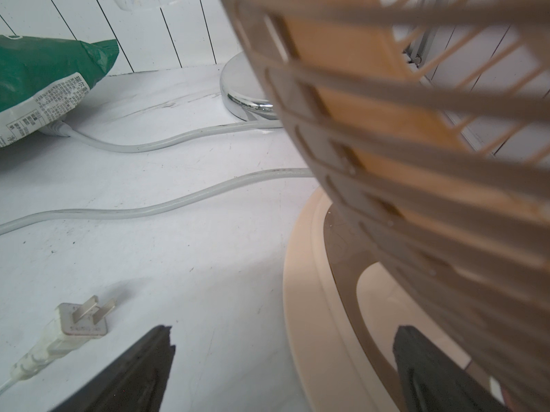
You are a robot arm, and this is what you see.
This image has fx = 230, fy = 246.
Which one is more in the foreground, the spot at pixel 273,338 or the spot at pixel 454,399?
The spot at pixel 454,399, it seems.
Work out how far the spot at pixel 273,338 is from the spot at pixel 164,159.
Roughly 19cm in a straight line.
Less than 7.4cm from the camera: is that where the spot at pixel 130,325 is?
No.
